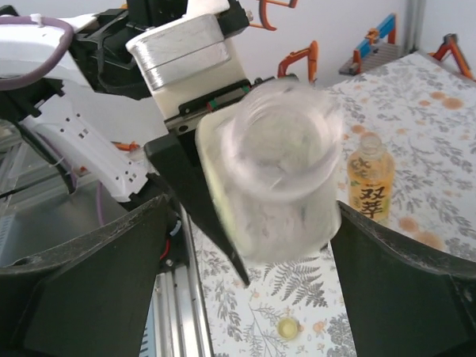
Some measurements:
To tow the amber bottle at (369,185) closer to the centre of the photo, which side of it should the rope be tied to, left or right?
left
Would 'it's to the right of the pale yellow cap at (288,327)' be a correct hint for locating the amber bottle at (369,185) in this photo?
yes
